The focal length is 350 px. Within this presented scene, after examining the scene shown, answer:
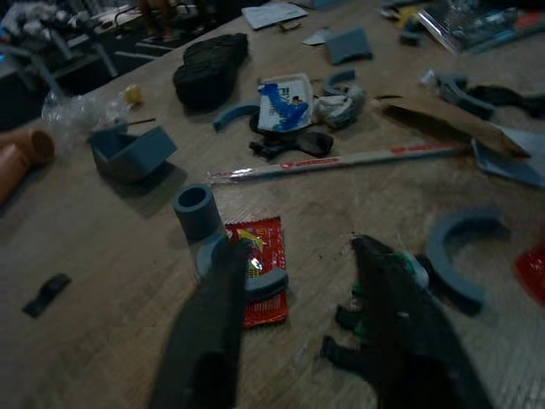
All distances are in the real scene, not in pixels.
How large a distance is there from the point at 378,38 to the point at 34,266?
452 millimetres

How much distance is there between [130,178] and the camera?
0.298 m

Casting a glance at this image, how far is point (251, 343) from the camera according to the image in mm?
178

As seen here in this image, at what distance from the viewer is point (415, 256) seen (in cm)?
18.9

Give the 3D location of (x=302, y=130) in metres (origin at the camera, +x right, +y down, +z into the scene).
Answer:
(0.025, -0.066, 0.315)

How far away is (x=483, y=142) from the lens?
0.767 ft

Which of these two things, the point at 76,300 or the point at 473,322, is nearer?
the point at 473,322

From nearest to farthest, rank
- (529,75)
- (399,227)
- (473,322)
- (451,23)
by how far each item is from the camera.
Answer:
(473,322)
(399,227)
(529,75)
(451,23)

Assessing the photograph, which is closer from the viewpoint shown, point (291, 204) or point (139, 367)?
point (139, 367)

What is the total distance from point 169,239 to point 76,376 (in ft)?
0.322

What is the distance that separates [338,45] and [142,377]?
39.7 centimetres

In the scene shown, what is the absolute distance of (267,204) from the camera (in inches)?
10.01

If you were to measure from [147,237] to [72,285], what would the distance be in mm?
58

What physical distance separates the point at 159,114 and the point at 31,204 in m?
0.168

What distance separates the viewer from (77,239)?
27.0 cm

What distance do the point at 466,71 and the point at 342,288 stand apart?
0.906 feet

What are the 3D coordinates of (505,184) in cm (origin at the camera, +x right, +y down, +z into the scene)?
(14.8, -1.2, 22.1)

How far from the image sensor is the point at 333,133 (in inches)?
12.01

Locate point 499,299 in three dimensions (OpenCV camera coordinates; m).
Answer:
(0.110, 0.047, 0.168)

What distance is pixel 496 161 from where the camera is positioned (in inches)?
9.17

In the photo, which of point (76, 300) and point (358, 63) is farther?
point (358, 63)

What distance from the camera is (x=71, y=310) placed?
21.9 cm

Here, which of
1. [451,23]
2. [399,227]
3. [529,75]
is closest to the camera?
[399,227]
